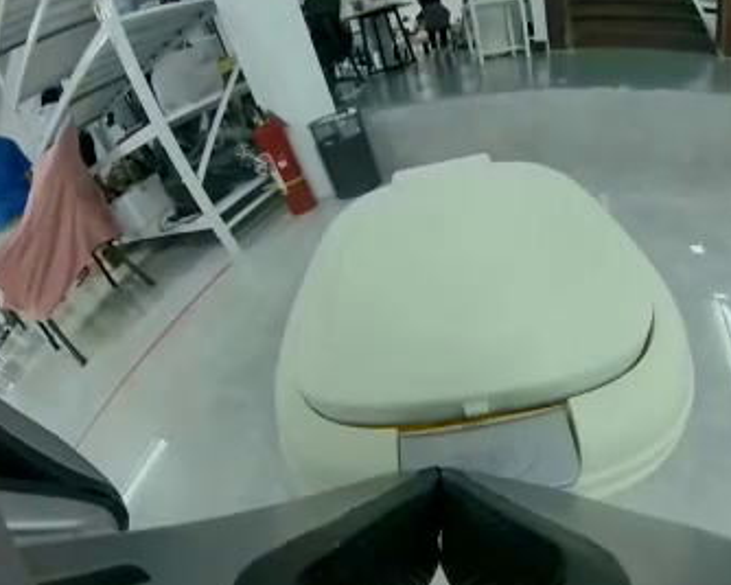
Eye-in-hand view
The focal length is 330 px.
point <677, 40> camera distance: 1.468 meters.
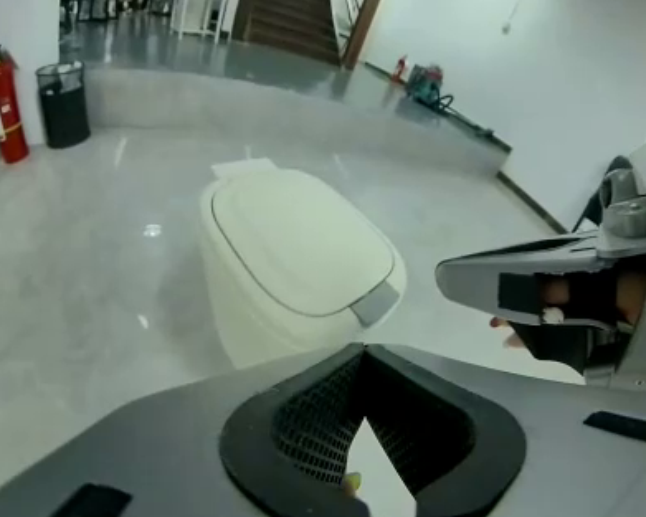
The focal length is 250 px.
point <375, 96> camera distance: 1.709 meters.
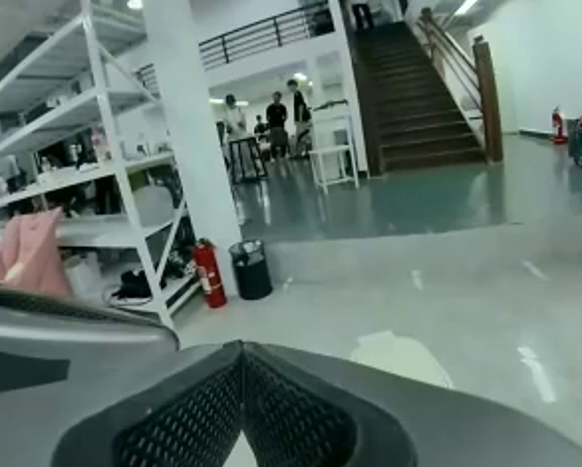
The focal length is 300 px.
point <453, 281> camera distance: 1.650 meters.
